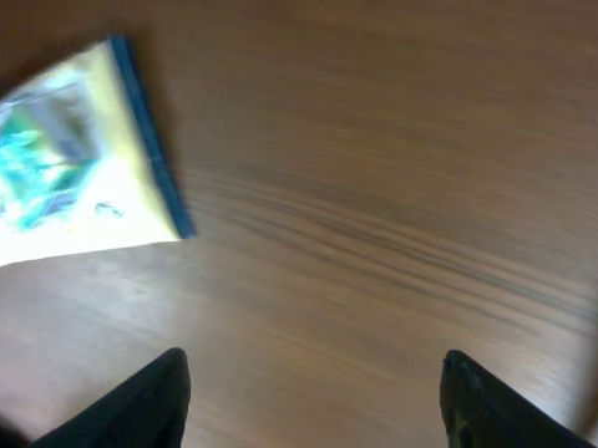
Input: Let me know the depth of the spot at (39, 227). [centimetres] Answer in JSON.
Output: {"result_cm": 31.3}
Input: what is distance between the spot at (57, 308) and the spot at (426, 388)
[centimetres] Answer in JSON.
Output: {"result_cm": 32.0}
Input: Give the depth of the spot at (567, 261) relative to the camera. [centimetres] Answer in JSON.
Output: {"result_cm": 21.1}
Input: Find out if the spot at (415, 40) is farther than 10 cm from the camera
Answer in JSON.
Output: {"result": true}
